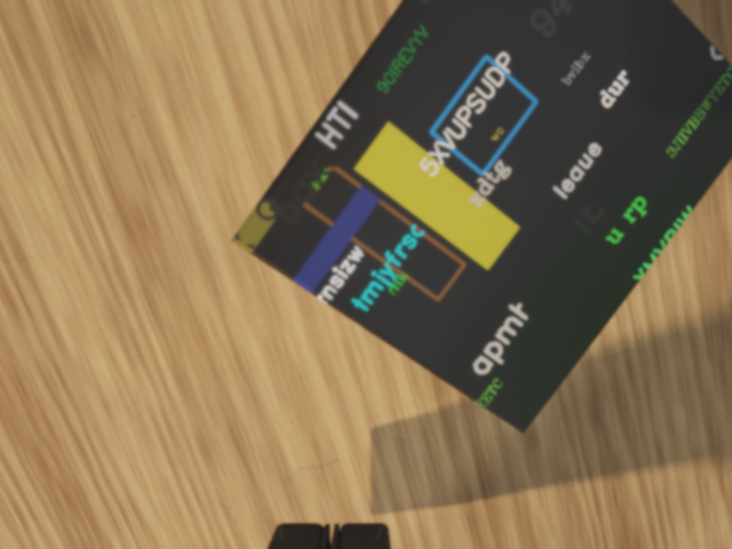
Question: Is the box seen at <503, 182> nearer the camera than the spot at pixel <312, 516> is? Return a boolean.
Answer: True

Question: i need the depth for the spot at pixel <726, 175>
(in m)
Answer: 0.120

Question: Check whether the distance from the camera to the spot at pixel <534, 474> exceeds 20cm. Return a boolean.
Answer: False

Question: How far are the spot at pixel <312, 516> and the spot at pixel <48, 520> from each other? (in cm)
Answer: 5.3

